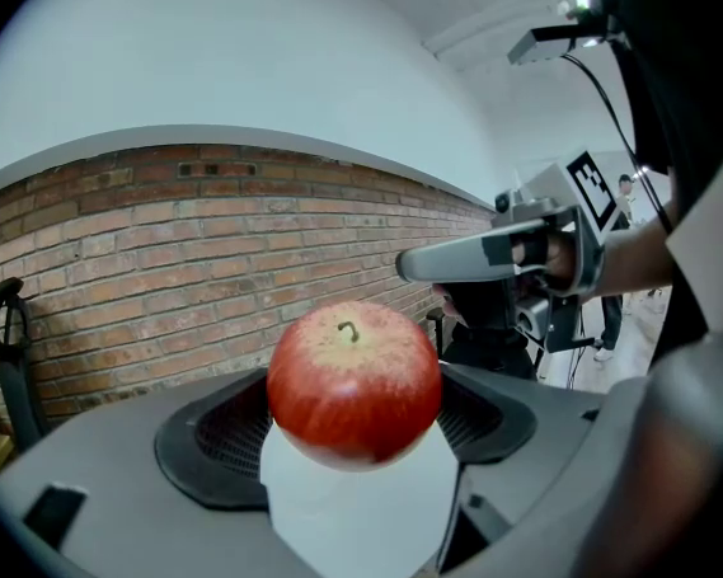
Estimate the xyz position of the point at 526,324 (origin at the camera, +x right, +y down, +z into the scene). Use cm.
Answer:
(14.9, 3.3, 14.2)

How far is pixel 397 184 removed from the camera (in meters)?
0.88

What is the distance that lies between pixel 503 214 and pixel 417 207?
0.95 metres

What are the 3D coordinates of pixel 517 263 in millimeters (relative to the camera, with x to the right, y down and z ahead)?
(113, -17, 116)

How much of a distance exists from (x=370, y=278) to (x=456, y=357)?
776mm

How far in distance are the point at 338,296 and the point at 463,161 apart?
1362 millimetres

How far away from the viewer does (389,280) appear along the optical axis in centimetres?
89.0

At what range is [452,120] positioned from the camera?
1090 mm

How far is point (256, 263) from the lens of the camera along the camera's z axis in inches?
20.07

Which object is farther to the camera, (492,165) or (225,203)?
(492,165)

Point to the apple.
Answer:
(355, 380)

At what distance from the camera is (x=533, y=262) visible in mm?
113

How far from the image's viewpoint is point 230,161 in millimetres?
418

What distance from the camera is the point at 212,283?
0.43 meters

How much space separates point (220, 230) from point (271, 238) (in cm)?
14.8

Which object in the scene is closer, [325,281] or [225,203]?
[225,203]

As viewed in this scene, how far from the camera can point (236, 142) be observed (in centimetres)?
38.0
